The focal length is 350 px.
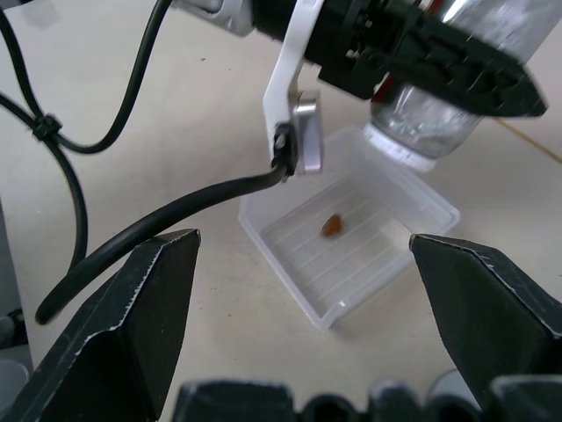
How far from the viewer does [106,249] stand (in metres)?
0.084

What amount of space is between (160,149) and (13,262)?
14.2 cm

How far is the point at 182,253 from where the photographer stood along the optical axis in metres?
0.089

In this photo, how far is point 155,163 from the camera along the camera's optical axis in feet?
0.969

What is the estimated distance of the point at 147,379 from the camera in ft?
0.214

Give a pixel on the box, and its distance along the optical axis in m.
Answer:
(395, 246), 0.234 m

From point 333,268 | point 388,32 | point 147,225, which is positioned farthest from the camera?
point 333,268

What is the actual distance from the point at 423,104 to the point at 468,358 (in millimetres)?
105

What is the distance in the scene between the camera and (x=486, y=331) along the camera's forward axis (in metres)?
0.070

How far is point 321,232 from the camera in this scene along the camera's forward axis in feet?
0.810

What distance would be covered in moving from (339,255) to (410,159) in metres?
0.092

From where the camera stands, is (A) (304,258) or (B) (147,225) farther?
(A) (304,258)

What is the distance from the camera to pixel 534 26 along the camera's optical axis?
131mm

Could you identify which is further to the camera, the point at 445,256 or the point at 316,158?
the point at 316,158

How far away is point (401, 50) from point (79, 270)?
130 millimetres

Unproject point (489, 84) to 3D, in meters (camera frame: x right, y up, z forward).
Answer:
(0.083, 0.049, 0.135)

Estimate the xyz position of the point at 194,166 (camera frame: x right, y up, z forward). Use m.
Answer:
(-0.069, 0.037, 0.290)

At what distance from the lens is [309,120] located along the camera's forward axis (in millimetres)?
140
